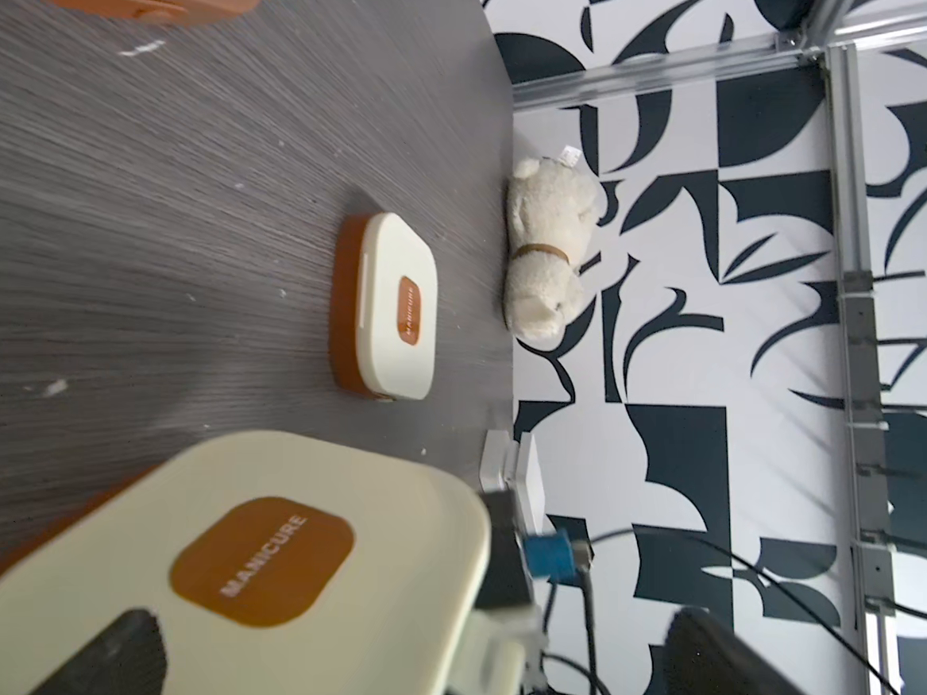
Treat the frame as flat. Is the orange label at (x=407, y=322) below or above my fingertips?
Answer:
In the frame, the orange label at (x=407, y=322) is above the fingertips.
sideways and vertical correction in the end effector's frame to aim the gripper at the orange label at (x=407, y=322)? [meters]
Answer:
To line the gripper up with the orange label at (x=407, y=322) in its own frame, it should move 0.005 m to the right and 0.060 m down.
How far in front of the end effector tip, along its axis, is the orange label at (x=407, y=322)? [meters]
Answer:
In the gripper's forward direction, the gap from the tips to the orange label at (x=407, y=322) measures 0.256 m.
